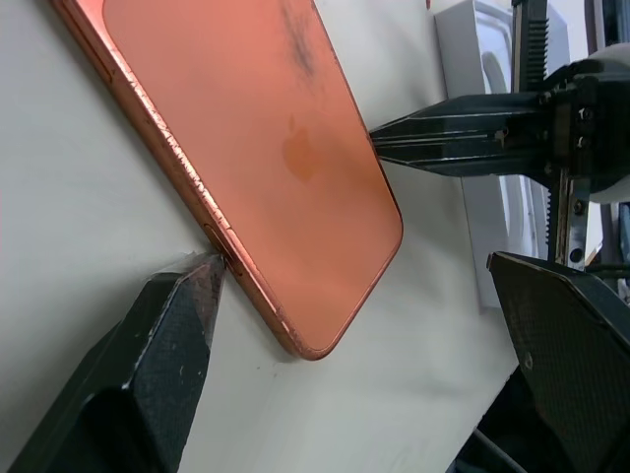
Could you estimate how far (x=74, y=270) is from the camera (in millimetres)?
80

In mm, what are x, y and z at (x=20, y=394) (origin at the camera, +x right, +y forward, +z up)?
(-56, 73, -30)

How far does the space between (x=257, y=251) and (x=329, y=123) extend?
0.050m

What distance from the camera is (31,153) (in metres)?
0.074

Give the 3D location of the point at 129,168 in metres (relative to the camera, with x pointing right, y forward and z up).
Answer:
(-0.042, 0.087, 0.016)

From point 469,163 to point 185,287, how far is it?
11.6cm

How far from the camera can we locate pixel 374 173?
0.462 ft

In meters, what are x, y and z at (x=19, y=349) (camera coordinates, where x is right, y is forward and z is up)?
(-0.057, 0.074, -0.021)

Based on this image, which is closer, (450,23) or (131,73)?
(131,73)

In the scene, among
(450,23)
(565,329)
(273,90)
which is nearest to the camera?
(565,329)

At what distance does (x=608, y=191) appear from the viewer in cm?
15.2

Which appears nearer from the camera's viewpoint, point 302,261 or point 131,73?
point 131,73

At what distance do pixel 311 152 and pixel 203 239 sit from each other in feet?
0.139

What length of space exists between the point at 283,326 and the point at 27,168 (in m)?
0.069

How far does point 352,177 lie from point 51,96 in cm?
8.6

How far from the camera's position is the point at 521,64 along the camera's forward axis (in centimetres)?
17.0

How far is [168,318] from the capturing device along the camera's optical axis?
2.59 inches

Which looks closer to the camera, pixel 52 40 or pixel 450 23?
pixel 52 40

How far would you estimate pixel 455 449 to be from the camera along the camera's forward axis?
20.6 cm

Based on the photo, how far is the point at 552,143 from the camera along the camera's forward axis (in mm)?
150

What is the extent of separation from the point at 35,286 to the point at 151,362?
35 mm

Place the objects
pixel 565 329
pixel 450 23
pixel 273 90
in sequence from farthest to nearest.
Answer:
pixel 450 23 → pixel 273 90 → pixel 565 329

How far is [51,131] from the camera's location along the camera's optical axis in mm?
76
